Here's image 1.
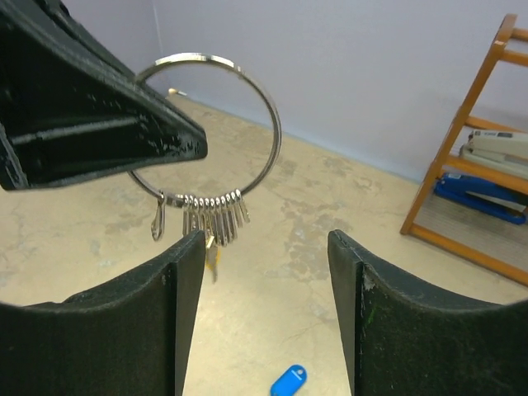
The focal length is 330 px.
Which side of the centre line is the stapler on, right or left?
Right.

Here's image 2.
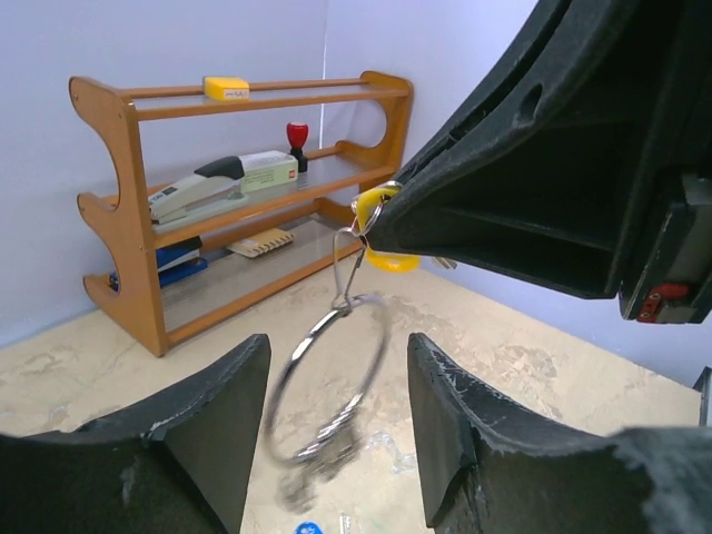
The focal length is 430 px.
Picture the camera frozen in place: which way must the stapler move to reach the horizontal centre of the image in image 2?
Right.

